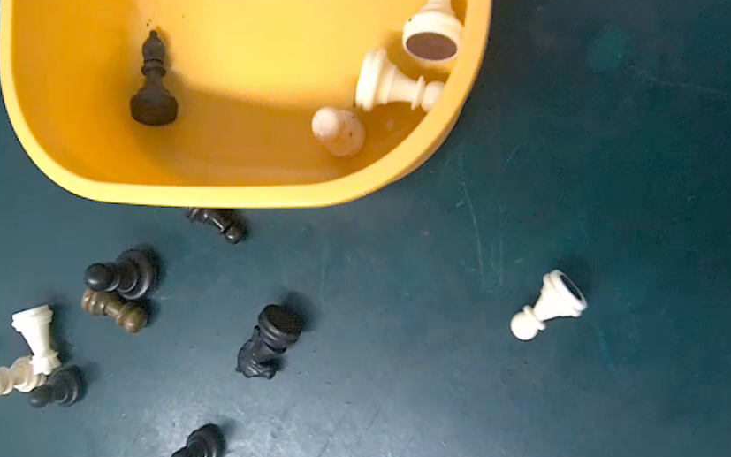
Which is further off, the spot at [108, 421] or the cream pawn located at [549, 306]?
the spot at [108, 421]
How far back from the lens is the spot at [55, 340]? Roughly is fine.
27 cm
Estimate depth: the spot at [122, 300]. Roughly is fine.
25 cm
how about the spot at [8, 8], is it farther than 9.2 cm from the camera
yes
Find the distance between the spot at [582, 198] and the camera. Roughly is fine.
22 cm
